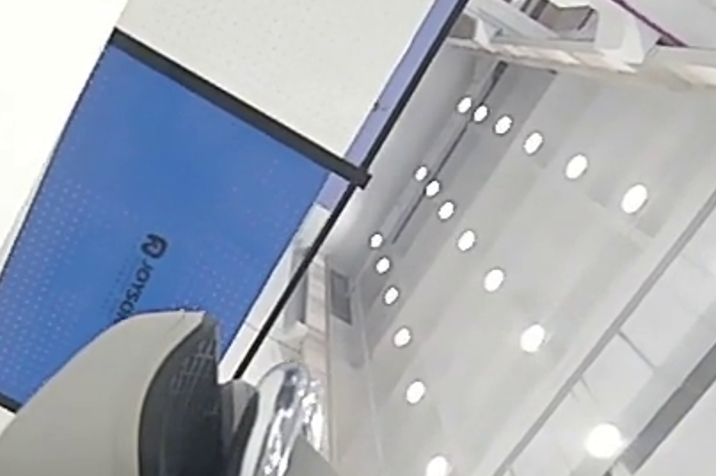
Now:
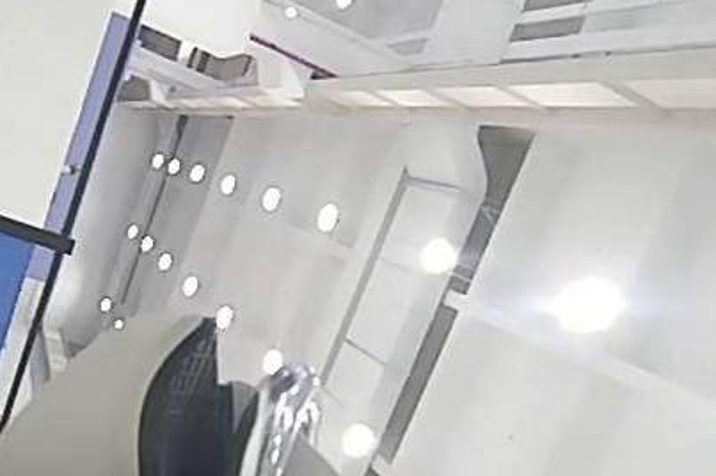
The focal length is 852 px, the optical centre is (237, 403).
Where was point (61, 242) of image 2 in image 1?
[357, 174]
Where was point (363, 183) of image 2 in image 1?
[685, 169]
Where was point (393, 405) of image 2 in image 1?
[653, 414]
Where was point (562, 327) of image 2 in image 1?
out of view
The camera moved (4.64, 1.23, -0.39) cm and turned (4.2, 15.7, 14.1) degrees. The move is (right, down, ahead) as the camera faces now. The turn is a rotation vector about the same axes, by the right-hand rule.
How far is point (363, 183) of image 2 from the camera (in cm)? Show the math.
In image 1: (685, 169)
Lens distortion: too large to triangulate
Depth by eye ≈ 1076.8 cm
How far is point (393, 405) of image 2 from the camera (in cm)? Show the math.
In image 1: (653, 414)
Lens distortion: small
Corrected for the turn = (653, 414) rotated by (-4.2, -15.7, -14.1) degrees = (393, 407)
Shift in y = 407 - 405 = 2 px, too small to triangulate
Depth by eye ≈ 1009.4 cm
